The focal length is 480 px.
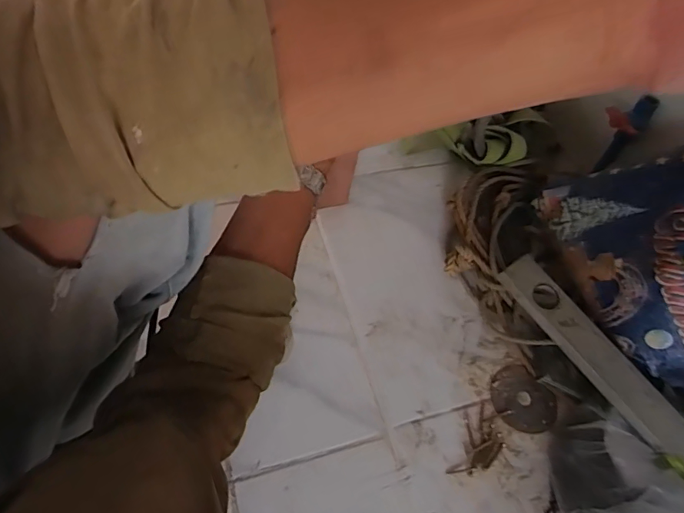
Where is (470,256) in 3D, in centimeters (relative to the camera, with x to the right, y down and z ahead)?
(18.5, -0.1, 69.4)

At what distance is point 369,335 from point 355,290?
7.3 centimetres

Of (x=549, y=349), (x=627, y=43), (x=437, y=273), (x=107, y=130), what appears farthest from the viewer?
(x=437, y=273)

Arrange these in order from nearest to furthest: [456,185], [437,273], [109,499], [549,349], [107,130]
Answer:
[107,130] → [109,499] → [549,349] → [437,273] → [456,185]

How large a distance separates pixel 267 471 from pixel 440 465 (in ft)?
0.672

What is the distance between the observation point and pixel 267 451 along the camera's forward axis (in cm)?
58.1

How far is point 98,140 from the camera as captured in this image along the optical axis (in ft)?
0.595

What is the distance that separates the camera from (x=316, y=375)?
629 mm

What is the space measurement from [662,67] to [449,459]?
523 mm

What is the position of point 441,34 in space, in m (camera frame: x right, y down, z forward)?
(0.032, -0.071, 0.155)

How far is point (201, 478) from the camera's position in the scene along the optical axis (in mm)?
310

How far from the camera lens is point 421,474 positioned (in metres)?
0.567

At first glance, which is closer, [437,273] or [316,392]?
[316,392]

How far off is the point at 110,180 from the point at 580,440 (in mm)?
594

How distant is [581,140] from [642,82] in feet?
2.588

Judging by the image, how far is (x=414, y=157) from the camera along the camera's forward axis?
0.841 m

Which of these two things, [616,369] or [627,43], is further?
[616,369]

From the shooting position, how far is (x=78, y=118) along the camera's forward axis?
0.176 m

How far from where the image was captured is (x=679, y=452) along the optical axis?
0.556 m

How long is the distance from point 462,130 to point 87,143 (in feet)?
2.408

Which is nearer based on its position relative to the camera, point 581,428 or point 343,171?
point 581,428

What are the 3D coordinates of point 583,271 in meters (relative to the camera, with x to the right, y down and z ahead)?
(0.321, 0.020, 0.642)

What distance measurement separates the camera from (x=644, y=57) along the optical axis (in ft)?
0.484
